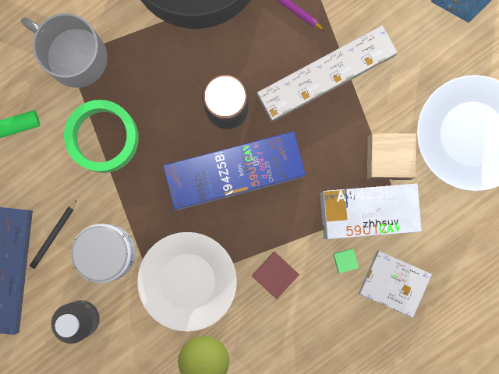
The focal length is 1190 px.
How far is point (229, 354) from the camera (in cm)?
169.6
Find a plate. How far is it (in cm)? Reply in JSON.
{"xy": [186, 281], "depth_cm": 169.6}
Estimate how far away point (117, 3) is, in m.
1.718
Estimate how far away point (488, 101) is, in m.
1.705
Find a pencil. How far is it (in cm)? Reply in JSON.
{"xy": [52, 235], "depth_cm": 169.4}
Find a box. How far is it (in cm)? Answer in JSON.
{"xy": [327, 73], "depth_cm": 167.8}
